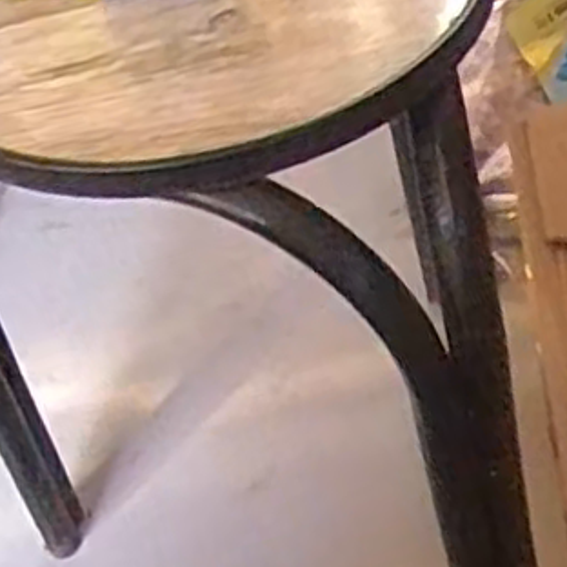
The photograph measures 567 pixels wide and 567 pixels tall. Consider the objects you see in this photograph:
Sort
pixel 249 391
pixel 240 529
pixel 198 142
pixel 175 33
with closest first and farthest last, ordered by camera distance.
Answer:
pixel 198 142, pixel 175 33, pixel 240 529, pixel 249 391

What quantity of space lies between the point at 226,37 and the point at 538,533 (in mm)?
490

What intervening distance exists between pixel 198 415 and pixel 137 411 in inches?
2.09

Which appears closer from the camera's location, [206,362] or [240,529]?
[240,529]

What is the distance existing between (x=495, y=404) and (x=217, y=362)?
47.2cm

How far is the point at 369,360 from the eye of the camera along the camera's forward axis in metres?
0.908

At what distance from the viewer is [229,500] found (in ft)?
2.801

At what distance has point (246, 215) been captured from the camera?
1.508 feet

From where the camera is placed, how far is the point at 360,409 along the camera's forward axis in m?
0.880

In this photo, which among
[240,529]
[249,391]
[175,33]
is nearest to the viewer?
[175,33]

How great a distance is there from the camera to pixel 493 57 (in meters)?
0.991

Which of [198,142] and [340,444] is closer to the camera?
[198,142]

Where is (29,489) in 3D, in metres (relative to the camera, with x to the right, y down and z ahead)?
(-0.177, 0.144, 0.792)

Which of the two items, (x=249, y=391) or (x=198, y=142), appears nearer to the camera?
(x=198, y=142)

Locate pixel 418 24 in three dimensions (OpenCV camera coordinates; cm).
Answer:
(5.8, -11.0, 47.0)

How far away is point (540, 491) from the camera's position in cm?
82.6

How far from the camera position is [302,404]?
35.42 inches

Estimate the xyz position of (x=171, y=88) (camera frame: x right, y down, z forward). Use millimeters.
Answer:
(-48, -84, 478)

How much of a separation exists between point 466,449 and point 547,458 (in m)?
0.326

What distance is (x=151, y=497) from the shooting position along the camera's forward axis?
0.864 m

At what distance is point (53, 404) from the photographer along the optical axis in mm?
958

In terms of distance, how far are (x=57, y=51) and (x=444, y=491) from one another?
275 millimetres

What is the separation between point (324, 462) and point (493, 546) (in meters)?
0.330
